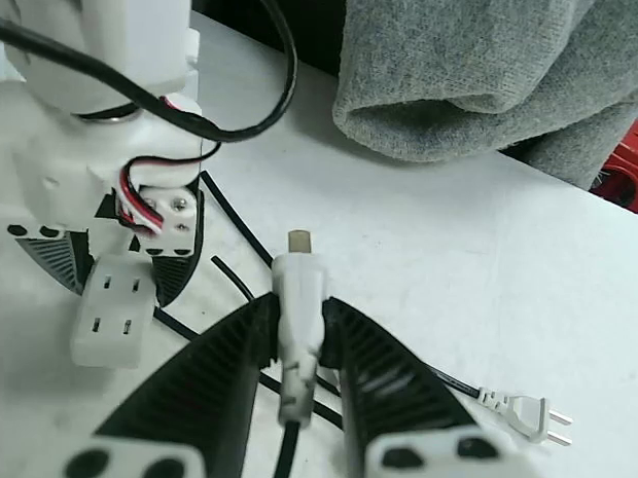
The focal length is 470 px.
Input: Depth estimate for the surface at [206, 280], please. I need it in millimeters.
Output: Somewhere near 274 millimeters.
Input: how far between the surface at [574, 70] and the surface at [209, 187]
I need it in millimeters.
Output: Somewhere around 249 millimeters.
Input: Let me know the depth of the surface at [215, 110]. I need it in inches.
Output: About 15.1 inches.
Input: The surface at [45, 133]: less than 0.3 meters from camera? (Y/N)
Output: Y.
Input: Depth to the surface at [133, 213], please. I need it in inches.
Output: I'd say 6.3 inches.
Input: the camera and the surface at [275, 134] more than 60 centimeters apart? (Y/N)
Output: N.
